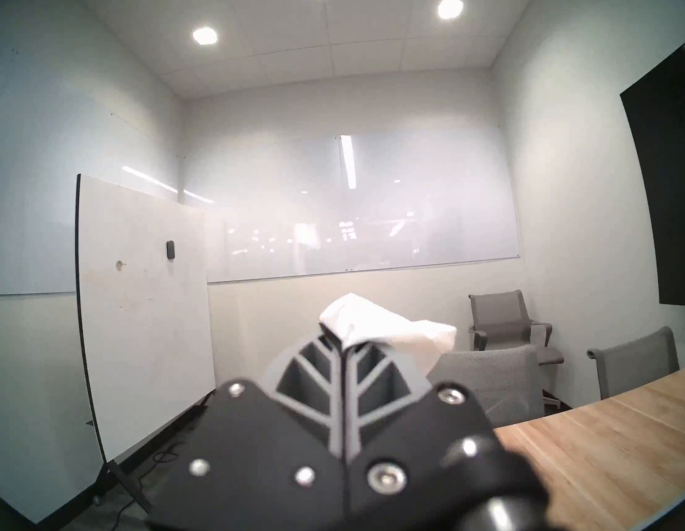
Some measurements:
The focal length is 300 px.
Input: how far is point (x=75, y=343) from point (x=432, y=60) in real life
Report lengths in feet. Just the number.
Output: 11.2
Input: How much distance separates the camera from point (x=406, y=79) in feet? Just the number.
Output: 8.7
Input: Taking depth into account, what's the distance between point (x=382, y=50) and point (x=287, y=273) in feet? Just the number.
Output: 6.8
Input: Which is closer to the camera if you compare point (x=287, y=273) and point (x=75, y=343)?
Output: point (x=75, y=343)
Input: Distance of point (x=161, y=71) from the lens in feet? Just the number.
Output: 7.5
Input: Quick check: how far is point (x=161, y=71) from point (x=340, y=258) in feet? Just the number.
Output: 7.5
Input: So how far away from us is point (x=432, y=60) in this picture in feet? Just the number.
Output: 8.1
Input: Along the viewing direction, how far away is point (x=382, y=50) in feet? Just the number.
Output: 7.6
